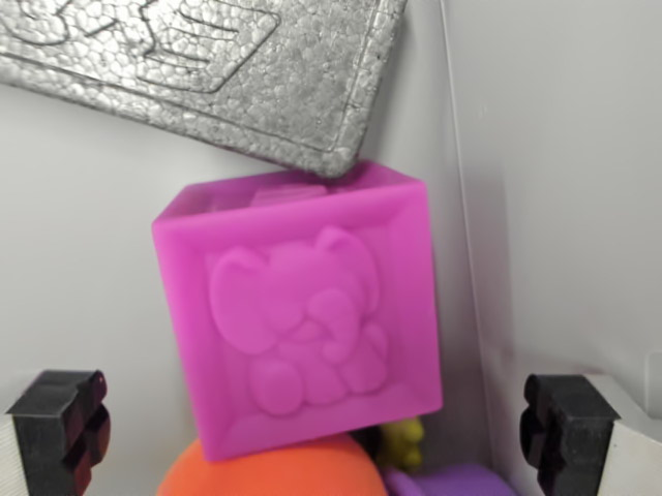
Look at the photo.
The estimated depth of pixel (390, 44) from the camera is 4.6 in.
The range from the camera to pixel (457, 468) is 6.3 in.
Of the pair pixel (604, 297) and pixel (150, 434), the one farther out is pixel (150, 434).
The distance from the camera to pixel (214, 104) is 4.7 in.
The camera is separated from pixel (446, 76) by 5.5 in.
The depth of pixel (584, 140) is 3.6 in.
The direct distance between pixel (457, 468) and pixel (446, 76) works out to 4.5 in.
